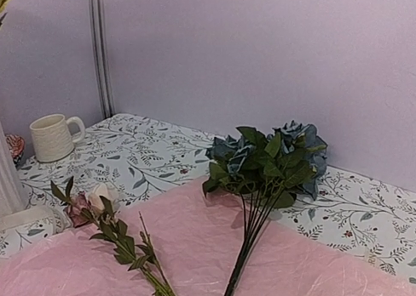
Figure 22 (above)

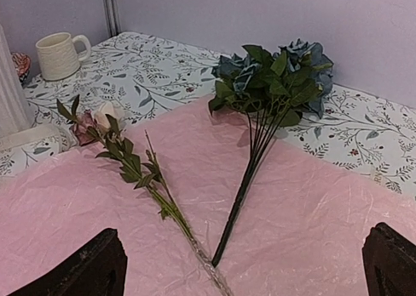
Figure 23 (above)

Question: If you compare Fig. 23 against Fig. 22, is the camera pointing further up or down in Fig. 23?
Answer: down

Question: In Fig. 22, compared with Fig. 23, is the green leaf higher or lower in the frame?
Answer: lower

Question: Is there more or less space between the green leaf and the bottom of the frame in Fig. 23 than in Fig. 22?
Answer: more

